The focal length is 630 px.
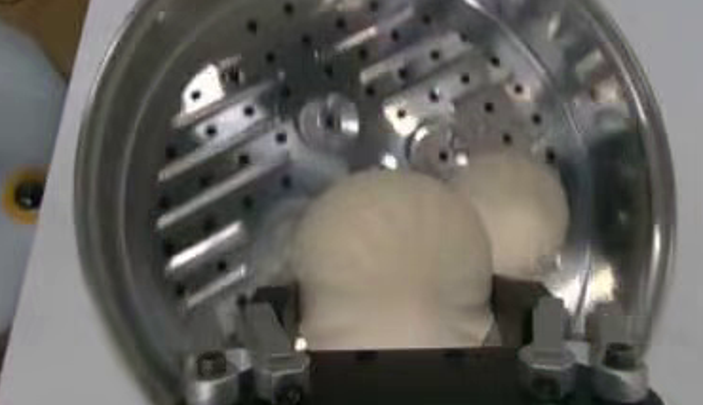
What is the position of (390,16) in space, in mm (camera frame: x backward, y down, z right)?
(-387, -117, 25)

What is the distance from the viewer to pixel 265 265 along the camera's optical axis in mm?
361

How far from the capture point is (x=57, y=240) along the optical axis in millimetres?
491

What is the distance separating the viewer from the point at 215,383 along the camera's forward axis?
14.7 centimetres

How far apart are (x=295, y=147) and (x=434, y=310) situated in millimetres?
171

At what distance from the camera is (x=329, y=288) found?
0.770 feet

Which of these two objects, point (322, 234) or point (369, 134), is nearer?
point (322, 234)

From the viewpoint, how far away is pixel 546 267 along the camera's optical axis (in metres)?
0.345

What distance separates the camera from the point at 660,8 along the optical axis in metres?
0.595

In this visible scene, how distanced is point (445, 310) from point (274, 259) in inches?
5.98

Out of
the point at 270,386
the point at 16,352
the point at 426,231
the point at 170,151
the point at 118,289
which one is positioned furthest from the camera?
the point at 16,352

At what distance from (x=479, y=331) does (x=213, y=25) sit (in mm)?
242

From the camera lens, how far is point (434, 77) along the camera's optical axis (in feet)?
1.269

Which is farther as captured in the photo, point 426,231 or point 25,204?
point 25,204

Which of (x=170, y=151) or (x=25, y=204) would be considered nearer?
(x=170, y=151)

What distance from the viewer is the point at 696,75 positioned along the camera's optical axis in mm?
590

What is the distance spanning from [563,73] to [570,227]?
0.090 meters

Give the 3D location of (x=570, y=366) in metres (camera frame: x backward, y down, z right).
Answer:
(-0.155, 0.040, 0.054)

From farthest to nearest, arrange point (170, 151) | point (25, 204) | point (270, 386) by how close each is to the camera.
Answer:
1. point (25, 204)
2. point (170, 151)
3. point (270, 386)

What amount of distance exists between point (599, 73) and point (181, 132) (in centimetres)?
23.9

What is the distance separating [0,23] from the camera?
102.9 cm

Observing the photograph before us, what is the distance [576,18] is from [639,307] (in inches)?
6.11

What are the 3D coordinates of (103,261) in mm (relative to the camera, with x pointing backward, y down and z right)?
(-293, 26, -113)
